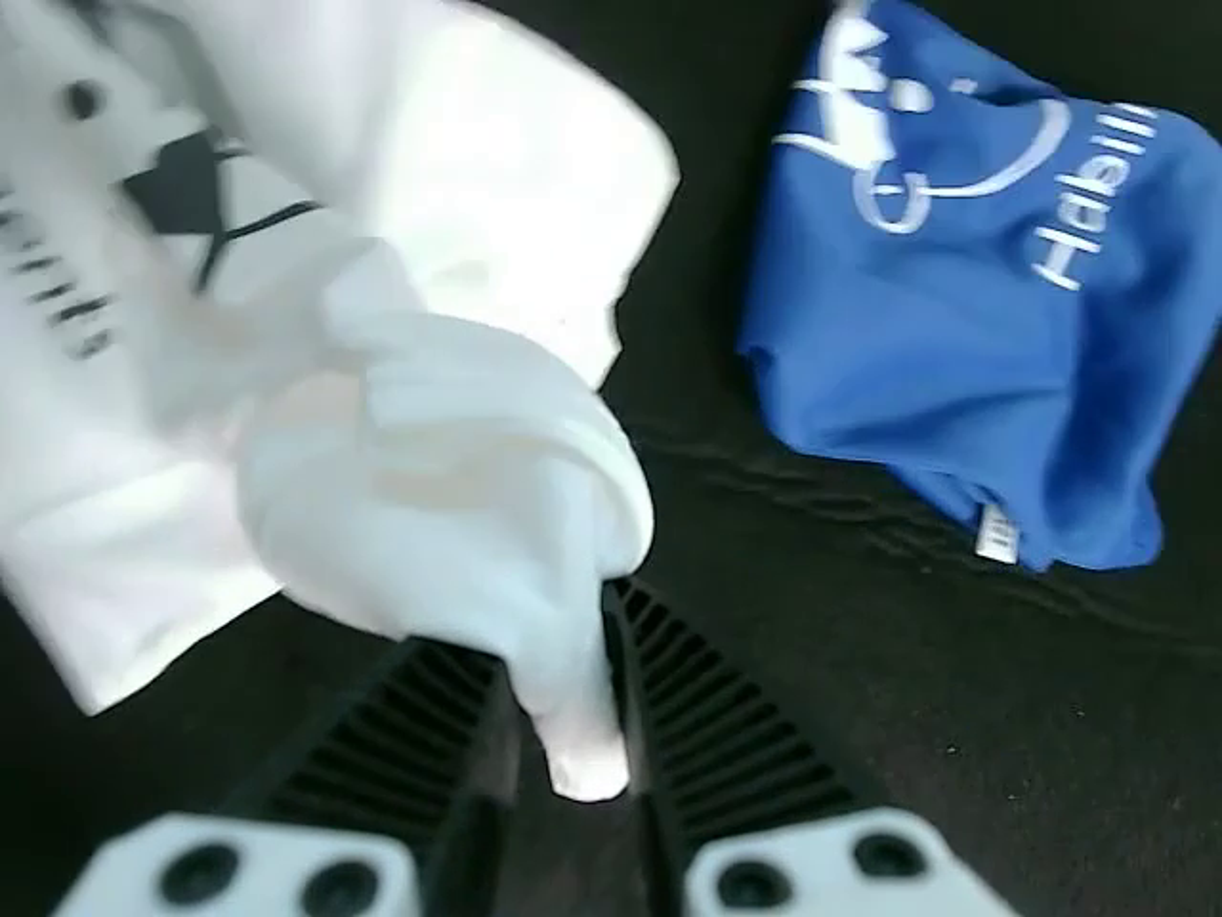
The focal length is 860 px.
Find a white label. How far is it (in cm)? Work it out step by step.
Position in the image: (999, 533)
Edges: (994, 561), (1003, 514)
Size in pixels = √((1003 − 994)² + (561 − 514)²) = 48 px
Physical size ≈ 1.9 cm
Depth = focal length × physical size ÷ size in pixels = 860 × 1.9 ÷ 48 = 34.0 cm
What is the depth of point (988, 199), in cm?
30.9
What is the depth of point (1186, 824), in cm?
34.4
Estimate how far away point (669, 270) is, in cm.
30.4
